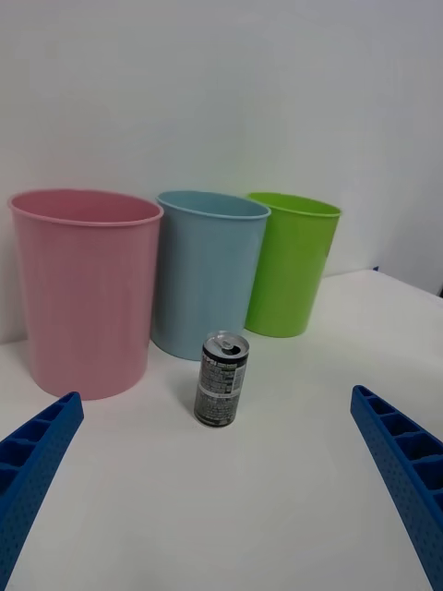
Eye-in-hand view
In camera coordinates, the spot at pixel <299, 273> has a depth of 0.586 metres.
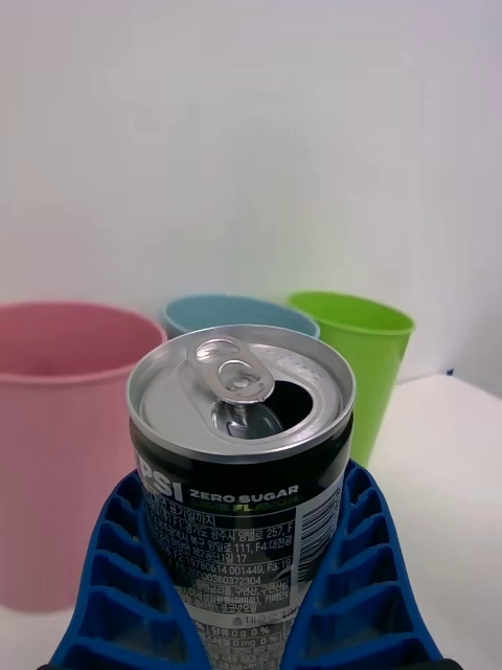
In camera coordinates, the spot at pixel <19, 255> has a depth of 0.372 metres.
